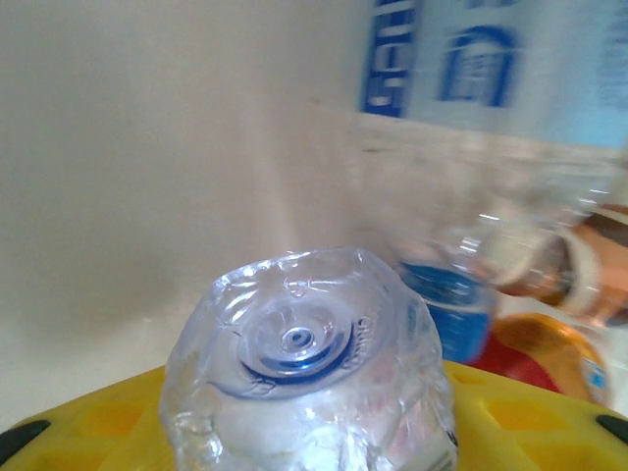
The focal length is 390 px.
> Of the two, pixel (163,216) and pixel (357,362), which is closest to the camera?
pixel (357,362)
> Can you estimate how far pixel (537,100) is from pixel (113,443)? Report lengths in cm. Just the number.
9.2
> What depth would a depth sensor at the camera report for pixel (85,207)? Report lengths in cm. Just the number.
8.7
> For the log: distance between pixel (85,207) and pixel (84,336)? Report lengths in cm. Just the number.
3.4
> How far do you reckon pixel (21,199) is from pixel (357,362)? Report lengths in cm. Just the number.
7.7
> Could you estimate how far pixel (21,199) is from the camera? Report lengths in cm. Just the number.
8.0
> Along the viewing direction, how far away is pixel (84,336)? Report lengths in cm. Just the number.
9.7
